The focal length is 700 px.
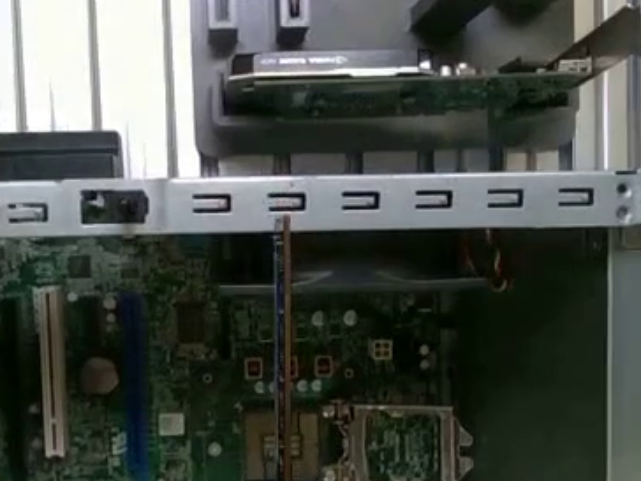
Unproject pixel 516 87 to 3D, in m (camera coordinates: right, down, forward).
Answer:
(0.087, -0.068, 0.328)

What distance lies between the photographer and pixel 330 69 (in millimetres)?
305

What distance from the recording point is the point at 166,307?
0.355m

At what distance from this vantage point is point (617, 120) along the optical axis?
0.411 m

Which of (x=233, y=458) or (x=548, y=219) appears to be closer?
(x=548, y=219)

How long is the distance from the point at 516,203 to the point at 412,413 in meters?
0.180

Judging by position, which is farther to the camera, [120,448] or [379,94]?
[120,448]

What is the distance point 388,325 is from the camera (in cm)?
37.4

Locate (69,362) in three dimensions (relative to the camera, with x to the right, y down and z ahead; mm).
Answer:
(-129, 63, 343)

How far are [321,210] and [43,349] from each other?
0.193m

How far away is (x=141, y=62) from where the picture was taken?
14.47 inches

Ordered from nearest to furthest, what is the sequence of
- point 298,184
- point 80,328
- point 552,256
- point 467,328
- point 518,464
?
point 298,184
point 552,256
point 518,464
point 80,328
point 467,328

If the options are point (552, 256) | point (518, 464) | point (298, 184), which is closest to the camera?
point (298, 184)

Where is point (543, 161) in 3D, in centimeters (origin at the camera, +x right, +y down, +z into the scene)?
(12.1, -4.3, 40.4)

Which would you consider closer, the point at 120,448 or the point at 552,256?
the point at 552,256

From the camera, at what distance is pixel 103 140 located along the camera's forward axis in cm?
23.5

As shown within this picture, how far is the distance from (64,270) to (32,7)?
0.140 m

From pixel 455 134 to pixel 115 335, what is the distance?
212mm

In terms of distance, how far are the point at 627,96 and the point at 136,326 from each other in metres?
0.298

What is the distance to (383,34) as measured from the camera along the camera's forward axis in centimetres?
38.0

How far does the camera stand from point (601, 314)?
9.67 inches

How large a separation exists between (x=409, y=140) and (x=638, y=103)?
0.432ft

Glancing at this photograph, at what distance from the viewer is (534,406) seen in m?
0.293
